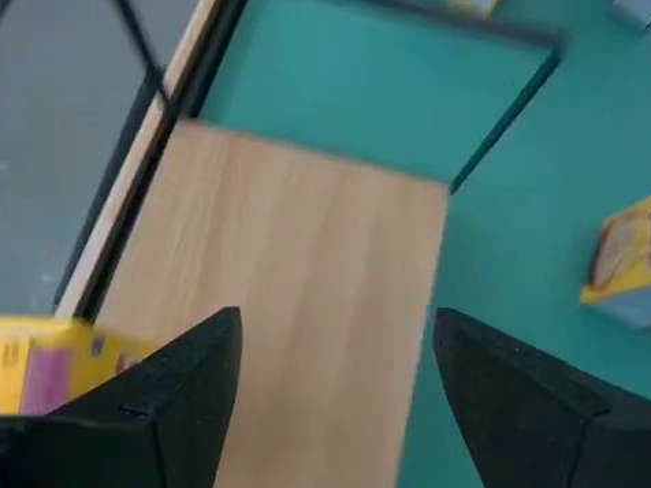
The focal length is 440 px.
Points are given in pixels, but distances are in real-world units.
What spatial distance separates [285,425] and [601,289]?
23.7 centimetres

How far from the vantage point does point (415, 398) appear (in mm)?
310

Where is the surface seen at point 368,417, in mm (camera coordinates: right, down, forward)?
(25, 102, 262)

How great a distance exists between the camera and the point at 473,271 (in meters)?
0.34

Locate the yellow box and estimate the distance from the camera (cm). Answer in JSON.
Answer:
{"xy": [37, 367], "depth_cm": 14.1}

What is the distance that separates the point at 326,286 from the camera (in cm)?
28.3

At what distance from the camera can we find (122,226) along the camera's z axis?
0.33m

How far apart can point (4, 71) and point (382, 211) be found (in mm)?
1684

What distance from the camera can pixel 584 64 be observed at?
1.309 ft

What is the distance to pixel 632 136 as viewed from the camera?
379 millimetres

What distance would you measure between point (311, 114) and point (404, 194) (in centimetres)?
12.1

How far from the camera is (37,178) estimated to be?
1.32 m

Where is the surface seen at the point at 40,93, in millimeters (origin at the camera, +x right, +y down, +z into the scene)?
(-946, -500, 1408)

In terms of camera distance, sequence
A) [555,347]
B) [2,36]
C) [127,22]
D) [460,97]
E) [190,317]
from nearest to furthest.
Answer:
[127,22]
[190,317]
[555,347]
[460,97]
[2,36]

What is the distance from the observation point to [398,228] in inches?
11.67

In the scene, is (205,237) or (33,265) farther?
(33,265)

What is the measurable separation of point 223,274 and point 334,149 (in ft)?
0.48
